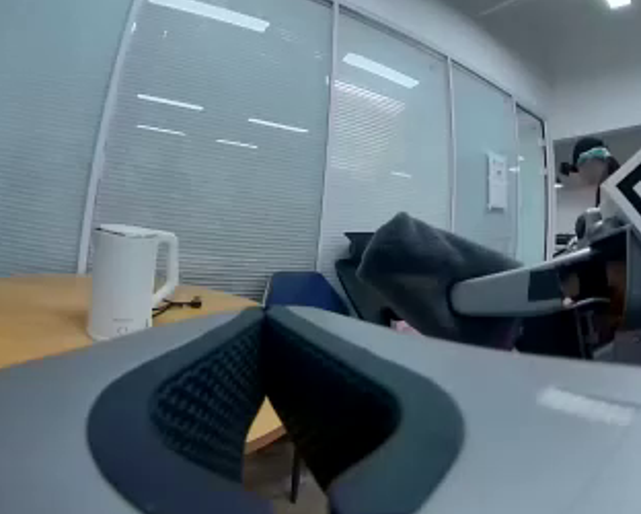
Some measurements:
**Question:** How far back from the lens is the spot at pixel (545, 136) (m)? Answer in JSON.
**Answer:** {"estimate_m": 3.18}

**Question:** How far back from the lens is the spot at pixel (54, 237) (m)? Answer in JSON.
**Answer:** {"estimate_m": 0.99}

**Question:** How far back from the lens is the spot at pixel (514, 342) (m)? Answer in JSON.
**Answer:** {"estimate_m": 0.24}

